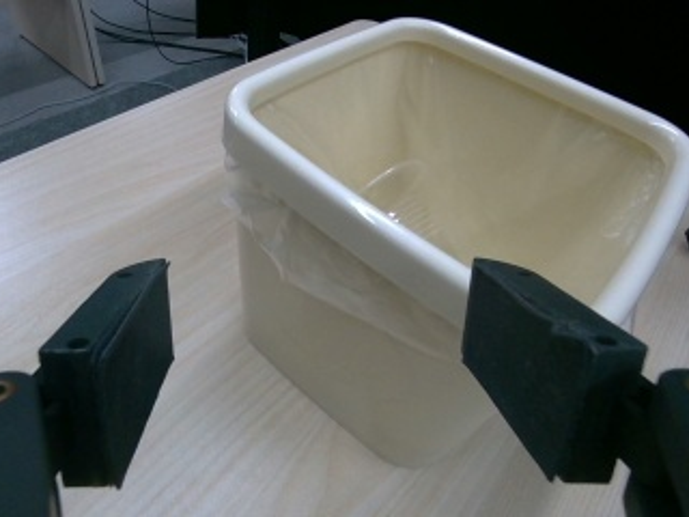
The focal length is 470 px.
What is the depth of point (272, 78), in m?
0.20
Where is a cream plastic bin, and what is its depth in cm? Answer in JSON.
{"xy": [427, 156], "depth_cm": 29.5}
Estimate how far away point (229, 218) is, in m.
0.35
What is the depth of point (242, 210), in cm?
19.5
